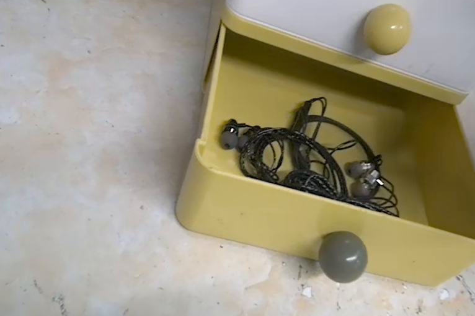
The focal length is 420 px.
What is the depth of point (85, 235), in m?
0.236
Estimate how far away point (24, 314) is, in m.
0.203
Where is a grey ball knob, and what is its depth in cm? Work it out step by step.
Pixel: (341, 250)
Endpoints: (318, 257), (367, 257)
Size in pixels = 367 - 318 = 49 px
Real size ≈ 2.8 cm
Distance = focal length · real size / size in pixels = 420 · 2.8 / 49 = 24.0 cm
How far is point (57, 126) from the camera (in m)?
0.272
